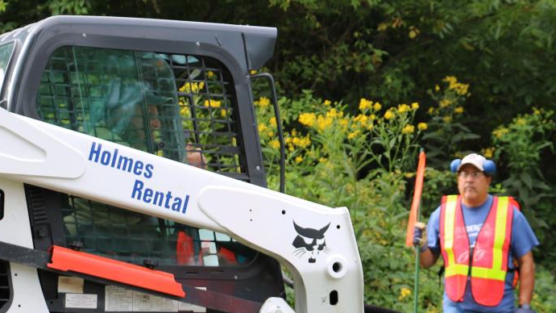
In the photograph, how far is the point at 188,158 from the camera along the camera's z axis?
11787 millimetres

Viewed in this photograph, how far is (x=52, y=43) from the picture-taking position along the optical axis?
11098mm

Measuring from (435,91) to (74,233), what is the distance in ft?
64.7

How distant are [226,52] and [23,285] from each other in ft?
6.12

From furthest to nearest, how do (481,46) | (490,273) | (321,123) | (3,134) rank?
(481,46) > (321,123) > (490,273) > (3,134)

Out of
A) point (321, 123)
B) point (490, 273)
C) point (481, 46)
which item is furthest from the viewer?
point (481, 46)

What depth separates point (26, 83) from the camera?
10.9 metres

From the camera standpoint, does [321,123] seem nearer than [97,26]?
No

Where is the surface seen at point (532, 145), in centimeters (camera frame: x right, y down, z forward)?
(290, -12, 2833)

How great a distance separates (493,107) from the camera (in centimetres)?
3199

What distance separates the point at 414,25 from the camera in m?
30.8

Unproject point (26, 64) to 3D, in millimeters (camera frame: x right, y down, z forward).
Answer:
(-1104, -406, 10984)

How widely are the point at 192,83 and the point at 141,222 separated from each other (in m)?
0.84

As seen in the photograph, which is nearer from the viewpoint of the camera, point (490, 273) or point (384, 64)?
point (490, 273)

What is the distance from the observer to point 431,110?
95.6ft

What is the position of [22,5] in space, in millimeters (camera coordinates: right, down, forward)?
(-2628, -1558, 25739)

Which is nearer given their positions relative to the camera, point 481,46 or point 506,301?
point 506,301

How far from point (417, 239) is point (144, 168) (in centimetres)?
711

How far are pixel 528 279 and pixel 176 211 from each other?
6.85 metres

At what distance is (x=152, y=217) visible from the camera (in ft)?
37.4

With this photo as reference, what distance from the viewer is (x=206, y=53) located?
1185 centimetres

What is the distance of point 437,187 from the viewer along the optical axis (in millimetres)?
27891

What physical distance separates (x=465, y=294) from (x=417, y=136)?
11.7 metres
